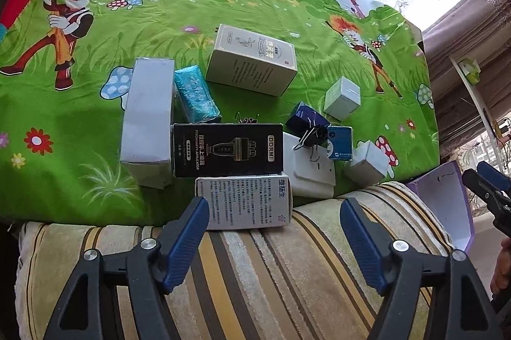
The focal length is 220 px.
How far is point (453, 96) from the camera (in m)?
1.283
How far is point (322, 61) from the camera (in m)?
0.354
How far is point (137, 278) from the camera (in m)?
0.051
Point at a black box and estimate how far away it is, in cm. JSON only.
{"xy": [227, 149], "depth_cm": 15.7}
